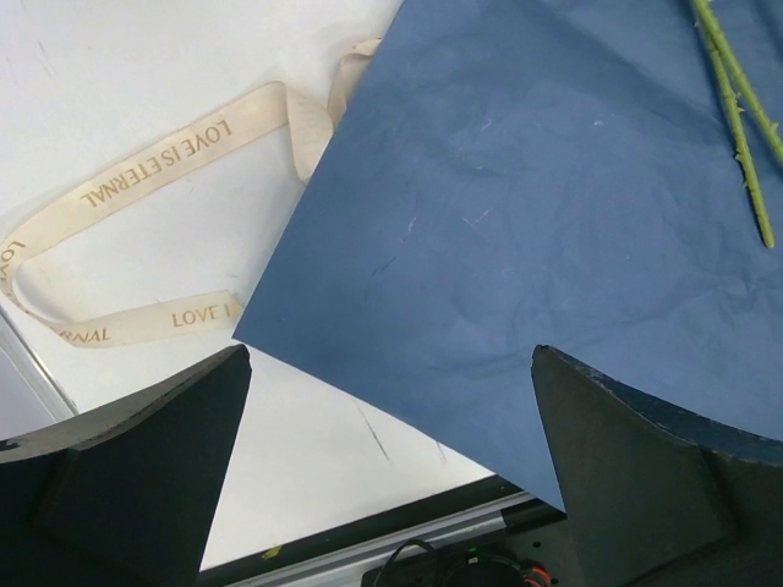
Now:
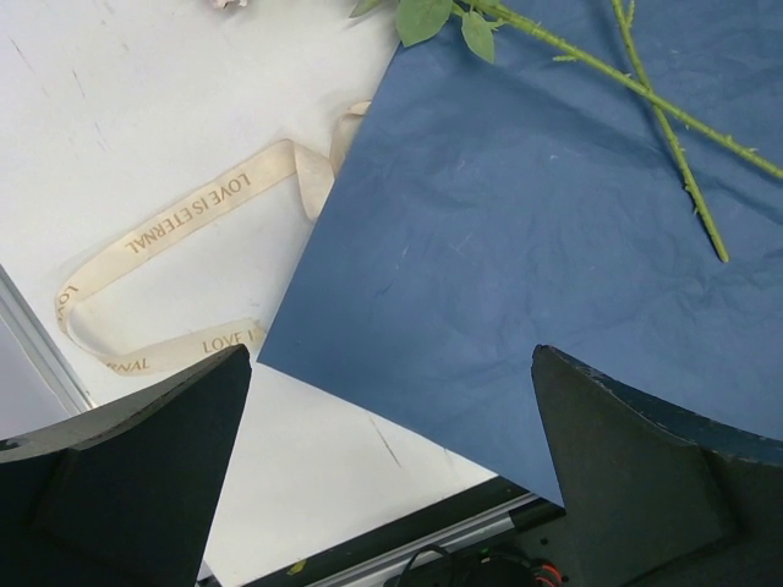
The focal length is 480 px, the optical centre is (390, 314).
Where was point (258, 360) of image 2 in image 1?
[234, 336]
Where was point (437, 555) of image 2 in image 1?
[421, 550]
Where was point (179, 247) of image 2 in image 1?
[144, 202]
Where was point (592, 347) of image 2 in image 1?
[614, 346]
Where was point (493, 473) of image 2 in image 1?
[490, 472]
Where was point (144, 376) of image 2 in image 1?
[105, 348]
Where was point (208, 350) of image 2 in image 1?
[178, 324]
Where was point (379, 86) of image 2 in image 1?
[394, 18]
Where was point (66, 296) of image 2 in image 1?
[11, 253]
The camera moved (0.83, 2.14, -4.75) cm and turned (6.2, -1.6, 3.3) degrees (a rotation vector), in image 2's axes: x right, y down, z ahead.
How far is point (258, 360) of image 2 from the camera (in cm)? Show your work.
In image 1: (234, 336)
Lens distortion: small
With the camera's turn undone = (234, 336) rotated by (-6.2, 1.6, -3.3) degrees = (250, 397)
Parallax in y = 397 - 360 = 37 px
Pixels from centre = 397 - 314 = 83 px
Depth = (focal length * move down - pixels from centre * move ahead) / parallax = (480 * 2.14 - 83 * (-4.75)) / 37 = (1027.2 - (-394.25)) / 37 = 1421.45 / 37 = 38.4 cm
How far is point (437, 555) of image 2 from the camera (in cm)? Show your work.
In image 1: (421, 550)
Lens distortion: small
With the camera's turn undone = (421, 550) rotated by (-6.2, 1.6, -3.3) degrees = (453, 616)
Parallax in y = 616 - 555 = 61 px
Pixels from centre = 616 - 314 = 302 px
Depth = (focal length * move down - pixels from centre * move ahead) / parallax = (480 * 2.14 - 302 * (-4.75)) / 61 = (1027.2 - (-1434.5)) / 61 = 2461.7 / 61 = 40.4 cm
